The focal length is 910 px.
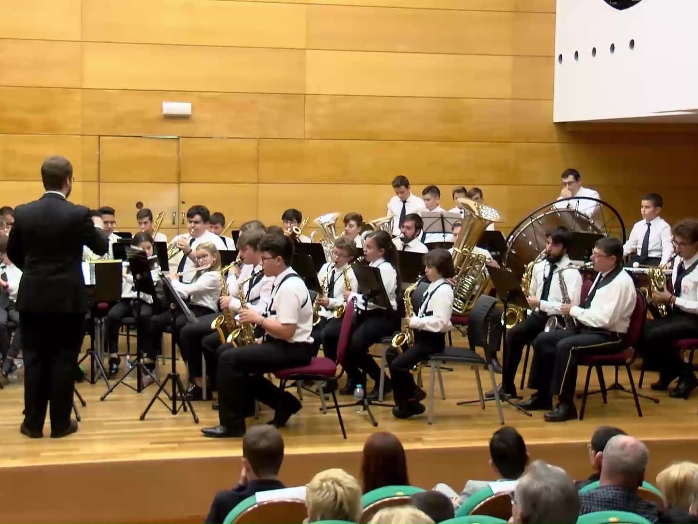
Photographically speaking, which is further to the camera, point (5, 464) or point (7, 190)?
point (7, 190)

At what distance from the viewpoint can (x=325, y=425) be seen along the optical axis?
590 centimetres

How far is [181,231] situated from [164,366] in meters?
2.75

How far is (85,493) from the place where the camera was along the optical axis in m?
4.80

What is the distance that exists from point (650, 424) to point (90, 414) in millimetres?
3682

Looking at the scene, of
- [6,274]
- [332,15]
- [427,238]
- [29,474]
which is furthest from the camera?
[332,15]

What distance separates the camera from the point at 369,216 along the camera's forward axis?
1062 cm

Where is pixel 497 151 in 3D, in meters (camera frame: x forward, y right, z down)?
(10.99, 1.76, -1.31)

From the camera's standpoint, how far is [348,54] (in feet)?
34.1

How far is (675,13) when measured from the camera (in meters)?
8.71

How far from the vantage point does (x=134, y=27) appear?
31.9 ft

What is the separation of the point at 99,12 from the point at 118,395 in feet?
15.9

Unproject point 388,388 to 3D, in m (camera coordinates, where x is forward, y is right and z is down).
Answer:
(6.69, 0.29, 0.92)

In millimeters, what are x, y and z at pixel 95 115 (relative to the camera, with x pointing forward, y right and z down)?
(9711, -2727, -1580)

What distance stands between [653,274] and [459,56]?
15.5 feet

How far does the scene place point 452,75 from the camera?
10.7 metres

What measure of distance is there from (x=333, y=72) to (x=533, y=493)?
828 cm

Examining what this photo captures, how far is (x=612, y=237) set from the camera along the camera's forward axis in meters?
6.04

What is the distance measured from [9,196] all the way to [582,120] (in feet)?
21.3

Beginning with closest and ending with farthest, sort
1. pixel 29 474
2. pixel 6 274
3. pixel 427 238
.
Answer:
1. pixel 29 474
2. pixel 6 274
3. pixel 427 238

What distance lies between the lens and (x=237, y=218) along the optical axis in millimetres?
10254

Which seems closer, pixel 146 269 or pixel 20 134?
pixel 146 269

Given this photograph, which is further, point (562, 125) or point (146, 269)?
point (562, 125)
